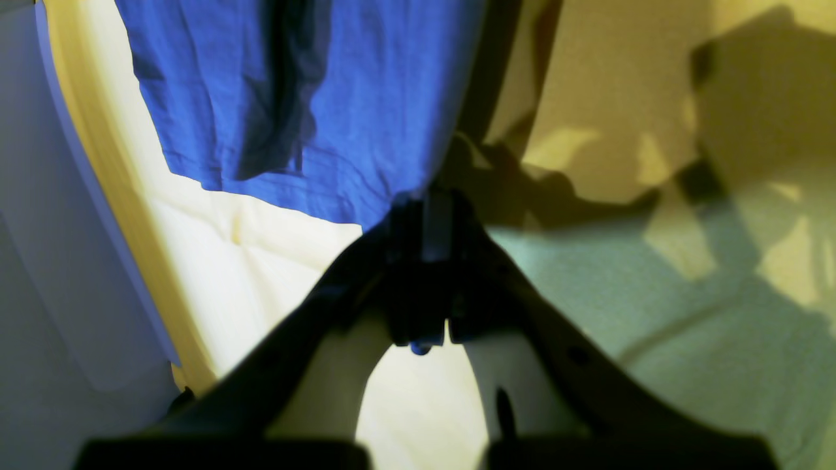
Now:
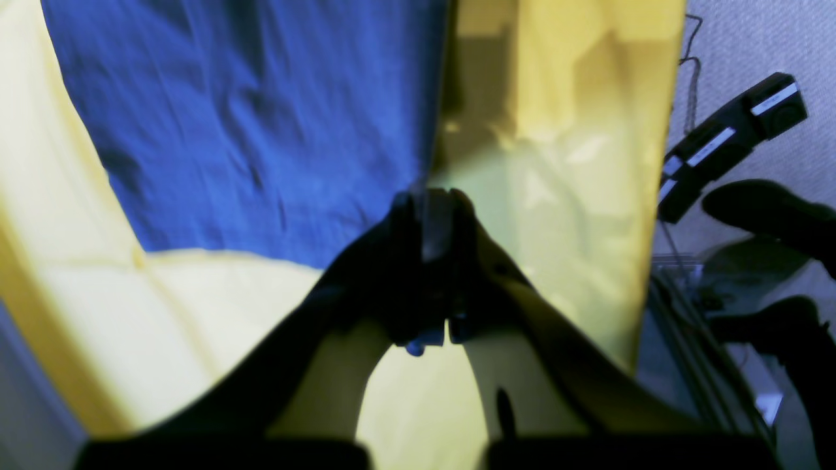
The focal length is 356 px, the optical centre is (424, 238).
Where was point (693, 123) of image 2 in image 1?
out of view
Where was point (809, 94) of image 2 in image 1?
out of view
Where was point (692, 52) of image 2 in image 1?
out of view
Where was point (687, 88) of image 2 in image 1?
out of view
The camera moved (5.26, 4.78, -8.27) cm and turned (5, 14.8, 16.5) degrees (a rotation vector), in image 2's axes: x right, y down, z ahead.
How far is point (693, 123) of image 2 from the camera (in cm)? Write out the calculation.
Match in image 1: out of view, so can't triangulate
Depth ≈ 79.4 cm
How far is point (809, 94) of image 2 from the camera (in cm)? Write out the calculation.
Match in image 1: out of view, so can't triangulate
Depth ≈ 71.7 cm
